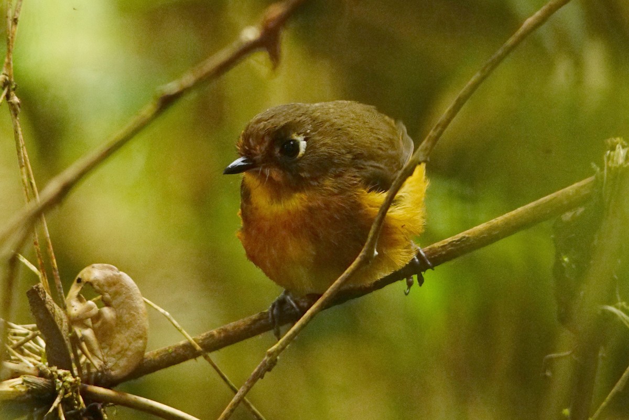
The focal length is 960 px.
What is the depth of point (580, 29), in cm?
34.5
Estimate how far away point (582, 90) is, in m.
0.354
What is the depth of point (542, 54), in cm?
35.9
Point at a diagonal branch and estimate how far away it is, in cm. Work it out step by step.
Pixel: (434, 256)
Edge pixels: (120, 381), (592, 188)
Apparent size = √((592 - 120)² + (381 - 188)²) = 510 px
Actual size ≈ 18.0 cm
Depth = focal length × actual size / apparent size = 960 × 18.0 / 510 = 33.9 cm
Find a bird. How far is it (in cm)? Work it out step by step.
Pixel: (325, 193)
Edge pixels: (285, 104), (367, 284)
Apparent size = √((367 - 285)² + (284 - 104)²) = 198 px
Actual size ≈ 7.7 cm
Depth = focal length × actual size / apparent size = 960 × 7.7 / 198 = 37.3 cm
